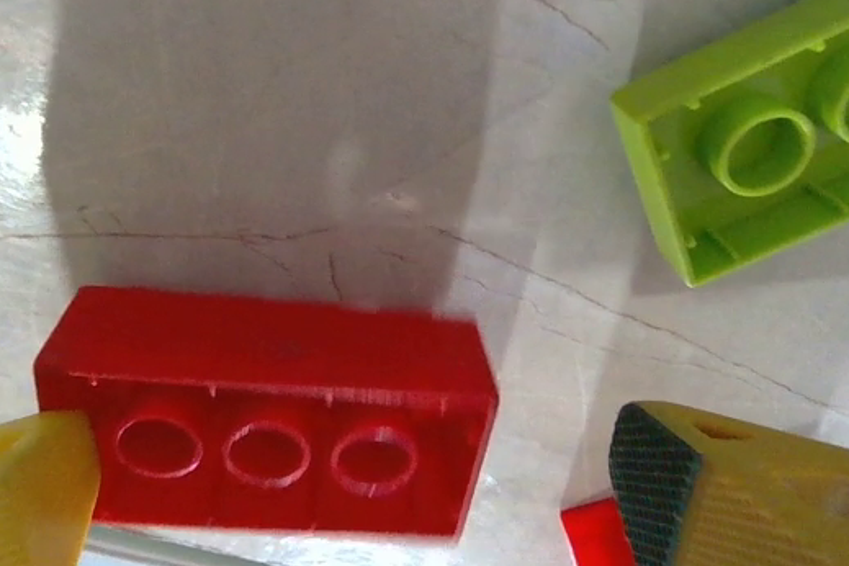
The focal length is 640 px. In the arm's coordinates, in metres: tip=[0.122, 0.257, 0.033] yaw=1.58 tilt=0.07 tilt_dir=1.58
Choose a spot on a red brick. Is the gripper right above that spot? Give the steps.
Red brick: at (269, 413)
Spot straight below the gripper: (355, 436)
Offset right in the image: about -0.013 m
Offset up in the image: about 0.005 m
Image right, in the arm's axes = (cos(yaw), sin(yaw)) = (cos(1.58), sin(1.58)) = (-0.009, 1.000)
Image up, in the arm's axes = (-sin(yaw), cos(yaw)) = (-1.000, -0.009)
Move = offset right * image right + offset up * image up = -0.013 * (-0.009, 1.000) + 0.005 * (-1.000, -0.009) = (-0.005, -0.013) m
Goal = tip + move = (0.122, 0.257) + (-0.005, -0.013) = (0.117, 0.244) m
Distance to move = sqrt((-0.005)^2 + (-0.013)^2) = 0.014 m
Lined up (within 0.02 m)? 0.014 < 0.02, so yes
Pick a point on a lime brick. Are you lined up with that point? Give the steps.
Lime brick: at (771, 131)
Spot straight below the gripper: (355, 436)
Offset right in the image: about 0.060 m
Offset up in the image: about 0.040 m
Image right, in the arm's axes = (cos(yaw), sin(yaw)) = (cos(1.58), sin(1.58)) = (-0.009, 1.000)
Image up, in the arm's axes = (-sin(yaw), cos(yaw)) = (-1.000, -0.009)
Move = offset right * image right + offset up * image up = 0.060 * (-0.009, 1.000) + 0.040 * (-1.000, -0.009) = (-0.041, 0.060) m
Goal = tip + move = (0.122, 0.257) + (-0.041, 0.060) = (0.081, 0.317) m
Distance to move = sqrt((-0.041)^2 + 0.060^2) = 0.073 m
Lined up (within 0.02 m)? 0.073 >= 0.02, so no
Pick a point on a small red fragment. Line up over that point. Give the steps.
Small red fragment: at (596, 540)
Spot straight below the gripper: (355, 436)
Offset right in the image: about 0.053 m
Offset up in the image: about -0.053 m
Image right, in the arm's axes = (cos(yaw), sin(yaw)) = (cos(1.58), sin(1.58)) = (-0.009, 1.000)
Image up, in the arm's axes = (-sin(yaw), cos(yaw)) = (-1.000, -0.009)
Move = offset right * image right + offset up * image up = 0.053 * (-0.009, 1.000) + (-0.053) * (-1.000, -0.009) = (0.053, 0.053) m
Goal = tip + move = (0.122, 0.257) + (0.053, 0.053) = (0.175, 0.310) m
Distance to move = sqrt(0.053^2 + 0.053^2) = 0.075 m
Already lined up (within 0.02 m)? 0.075 >= 0.02, so no
